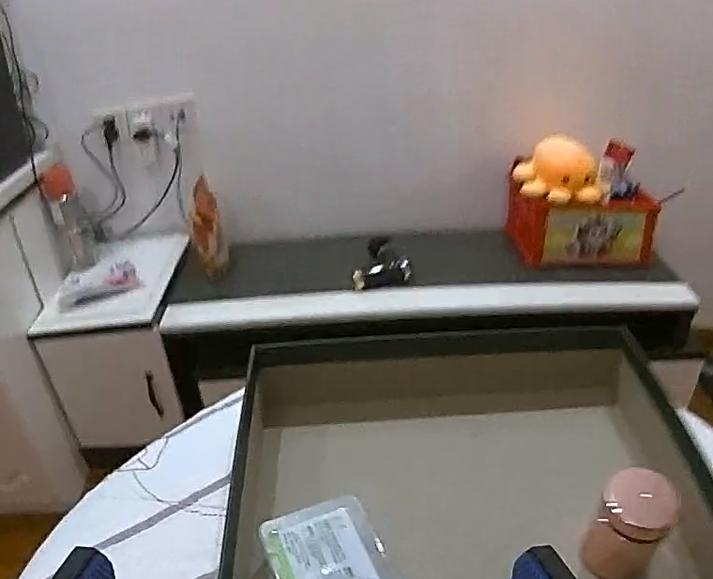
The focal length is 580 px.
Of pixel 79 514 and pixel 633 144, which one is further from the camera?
pixel 633 144

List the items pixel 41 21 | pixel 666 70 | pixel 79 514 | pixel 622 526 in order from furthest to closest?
pixel 666 70 > pixel 41 21 > pixel 79 514 > pixel 622 526

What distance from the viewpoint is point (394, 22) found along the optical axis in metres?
1.199

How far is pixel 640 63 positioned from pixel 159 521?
4.706ft

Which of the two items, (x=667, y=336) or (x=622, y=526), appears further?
(x=667, y=336)

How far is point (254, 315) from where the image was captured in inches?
44.15

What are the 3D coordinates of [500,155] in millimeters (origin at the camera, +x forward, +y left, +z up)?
(1362, -350, 335)

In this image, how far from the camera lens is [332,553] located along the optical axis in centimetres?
27.2

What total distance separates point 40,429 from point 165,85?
823mm

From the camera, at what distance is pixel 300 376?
1.333 feet

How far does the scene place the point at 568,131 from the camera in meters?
1.335

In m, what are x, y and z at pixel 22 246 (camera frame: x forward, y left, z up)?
(1.104, 0.712, 0.120)

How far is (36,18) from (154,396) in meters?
0.948

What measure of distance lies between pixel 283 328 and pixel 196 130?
1.758 ft

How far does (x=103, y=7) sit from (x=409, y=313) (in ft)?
3.174

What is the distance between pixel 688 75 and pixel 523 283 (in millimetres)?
759

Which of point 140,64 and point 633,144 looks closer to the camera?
point 140,64

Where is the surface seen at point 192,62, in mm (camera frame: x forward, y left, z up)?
(1214, 355, 530)

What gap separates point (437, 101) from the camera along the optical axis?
129.6 cm

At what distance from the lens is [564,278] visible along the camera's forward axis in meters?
1.222

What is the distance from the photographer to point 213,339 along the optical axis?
113.8 centimetres

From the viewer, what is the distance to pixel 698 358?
1.177m

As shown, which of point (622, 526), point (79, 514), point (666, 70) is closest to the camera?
point (622, 526)
